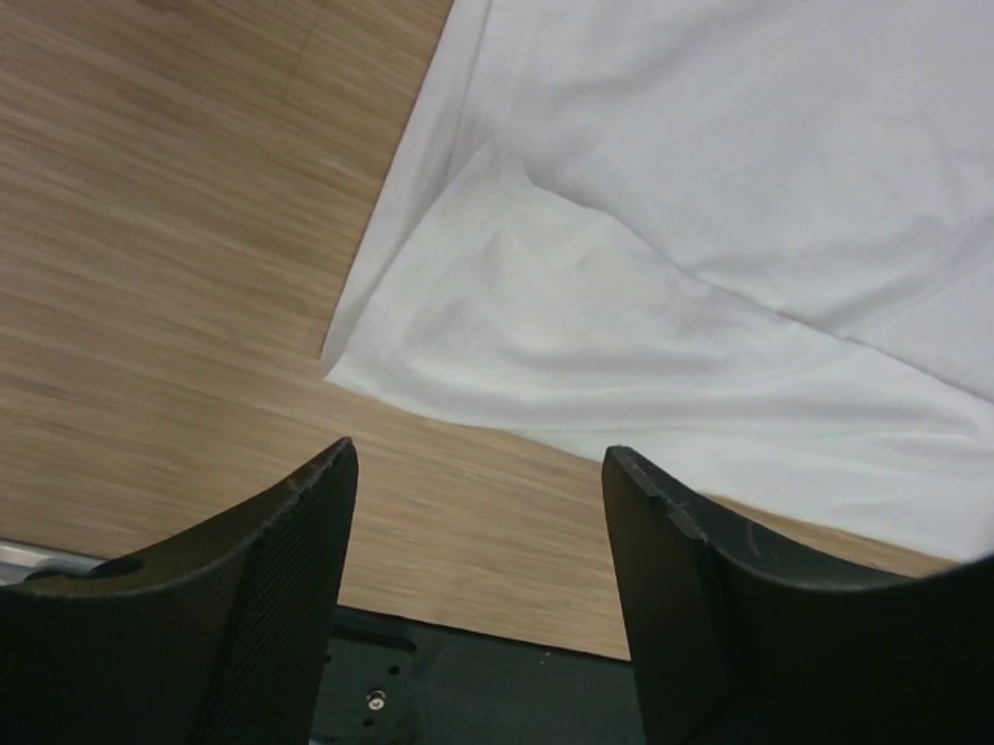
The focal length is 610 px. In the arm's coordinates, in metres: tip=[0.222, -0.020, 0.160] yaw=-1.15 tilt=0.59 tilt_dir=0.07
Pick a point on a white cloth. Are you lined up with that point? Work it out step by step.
White cloth: at (730, 280)
Spot straight below the gripper: (416, 318)
Gap right in the image ≈ 0.165 m
Gap up in the image ≈ 0.012 m
Image right, in the arm's axes = (cos(yaw), sin(yaw)) = (cos(-1.15), sin(-1.15)) = (0.408, -0.913)
Image up, in the arm's axes = (-sin(yaw), cos(yaw)) = (0.913, 0.408)
Move = gap right × image right + gap up × image up = 0.165 × (0.408, -0.913) + 0.012 × (0.913, 0.408) = (0.078, -0.146) m
New position = tip + move = (0.222, -0.020) + (0.078, -0.146) = (0.300, -0.166) m
Distance to move = √(0.078² + (-0.146)²) = 0.166 m
Lined up (within 0.02 m)? 0.166 ≥ 0.02, so no
